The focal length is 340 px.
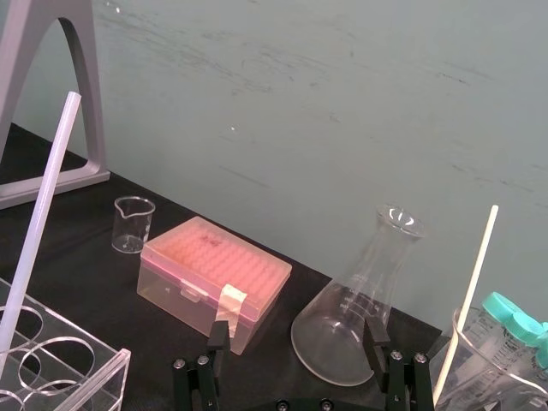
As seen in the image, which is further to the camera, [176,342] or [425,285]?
[425,285]

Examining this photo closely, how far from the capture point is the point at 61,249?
1.075ft

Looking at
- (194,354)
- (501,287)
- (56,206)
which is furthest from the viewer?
(501,287)

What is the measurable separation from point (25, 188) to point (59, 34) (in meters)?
0.577

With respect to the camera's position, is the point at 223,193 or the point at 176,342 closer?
the point at 176,342

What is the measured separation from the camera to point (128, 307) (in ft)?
0.957

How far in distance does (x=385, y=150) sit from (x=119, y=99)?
0.594 meters

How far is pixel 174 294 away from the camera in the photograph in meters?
0.286

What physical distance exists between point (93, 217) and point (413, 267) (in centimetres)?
56.4

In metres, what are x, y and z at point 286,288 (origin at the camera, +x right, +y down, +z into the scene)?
(0.010, 0.088, 0.386)

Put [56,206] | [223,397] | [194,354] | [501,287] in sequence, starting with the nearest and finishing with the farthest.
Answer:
[223,397], [194,354], [56,206], [501,287]

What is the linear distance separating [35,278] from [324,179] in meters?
0.499

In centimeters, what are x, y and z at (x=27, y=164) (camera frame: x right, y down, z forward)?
(-32.8, -6.1, 43.9)

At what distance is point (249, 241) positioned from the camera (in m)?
0.449

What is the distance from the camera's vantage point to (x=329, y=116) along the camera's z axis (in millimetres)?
626

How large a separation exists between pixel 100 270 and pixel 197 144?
461mm

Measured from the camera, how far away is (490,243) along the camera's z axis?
60.3 cm

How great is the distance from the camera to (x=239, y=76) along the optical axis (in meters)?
0.657

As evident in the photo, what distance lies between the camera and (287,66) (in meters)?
0.623

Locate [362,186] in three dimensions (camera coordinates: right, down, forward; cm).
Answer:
(16.3, -4.8, 64.7)

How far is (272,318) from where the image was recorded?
0.336 meters

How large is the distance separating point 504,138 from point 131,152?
0.762m

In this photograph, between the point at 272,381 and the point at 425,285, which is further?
the point at 425,285
